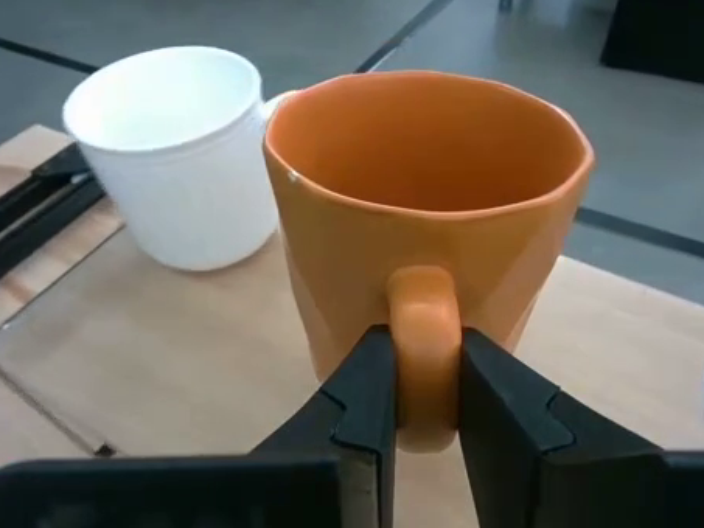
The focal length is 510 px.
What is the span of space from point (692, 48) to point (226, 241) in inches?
92.48

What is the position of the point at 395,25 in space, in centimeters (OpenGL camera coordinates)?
(23.0, 124.7, -261.6)

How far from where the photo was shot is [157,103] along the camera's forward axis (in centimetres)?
24.0

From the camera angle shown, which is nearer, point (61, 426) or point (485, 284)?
point (485, 284)

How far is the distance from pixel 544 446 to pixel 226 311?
222mm

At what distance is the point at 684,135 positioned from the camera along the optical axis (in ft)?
5.86

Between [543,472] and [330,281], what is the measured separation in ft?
0.23

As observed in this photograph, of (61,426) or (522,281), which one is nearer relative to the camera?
(522,281)

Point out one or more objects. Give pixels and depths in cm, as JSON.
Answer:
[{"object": "orange mug", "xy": [421, 218], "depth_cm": 10.1}]

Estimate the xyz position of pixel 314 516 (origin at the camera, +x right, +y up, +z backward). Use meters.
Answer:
(-0.003, -0.017, -0.035)

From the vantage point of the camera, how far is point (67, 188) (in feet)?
1.80

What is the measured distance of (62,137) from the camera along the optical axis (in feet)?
2.08

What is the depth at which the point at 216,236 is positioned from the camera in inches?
10.27

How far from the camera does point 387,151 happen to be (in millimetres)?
166

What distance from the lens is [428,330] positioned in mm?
95

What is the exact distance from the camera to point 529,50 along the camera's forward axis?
2274 mm

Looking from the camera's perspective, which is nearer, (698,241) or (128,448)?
(128,448)

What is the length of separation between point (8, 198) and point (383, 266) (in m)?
0.56
